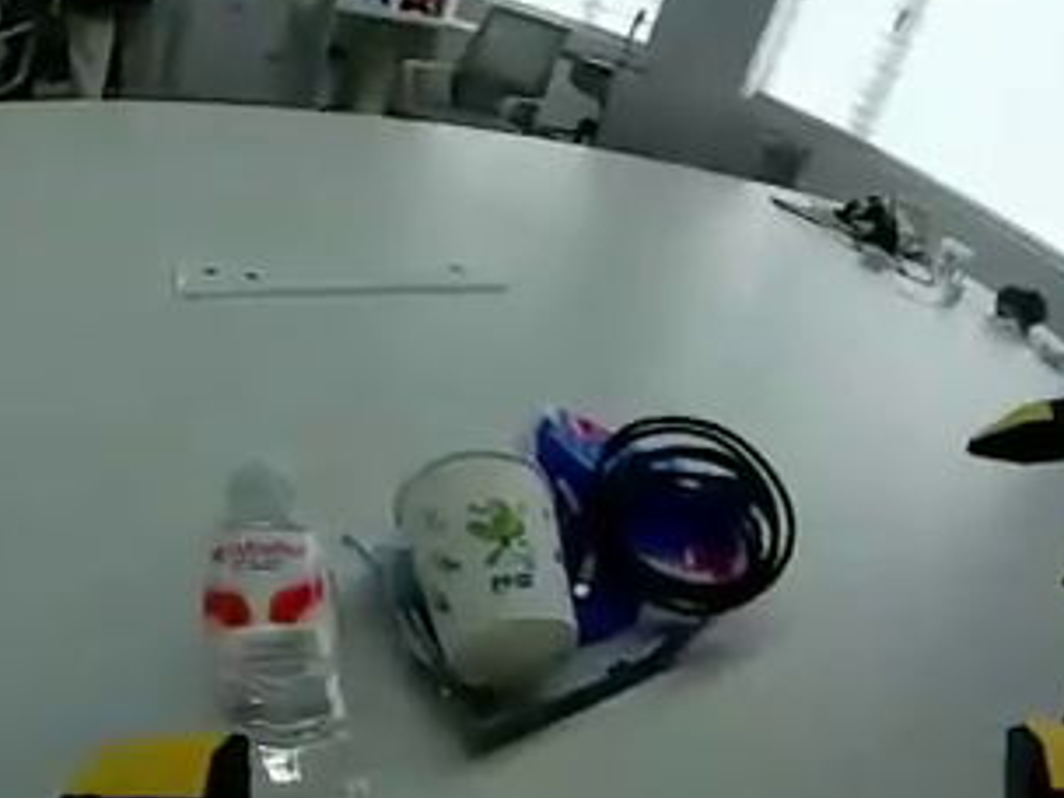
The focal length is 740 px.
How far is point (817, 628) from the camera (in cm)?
40.6
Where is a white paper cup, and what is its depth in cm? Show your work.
Location: (477, 512)
Opposite edges: (456, 456), (535, 681)
Size in pixels = √((535 − 456)² + (681 − 456)²) = 238 px
True size ≈ 9.7 cm
Distance from the camera = focal length × true size / size in pixels = 740 × 9.7 / 238 = 30.2 cm
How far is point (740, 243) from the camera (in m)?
1.128
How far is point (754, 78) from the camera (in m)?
2.843
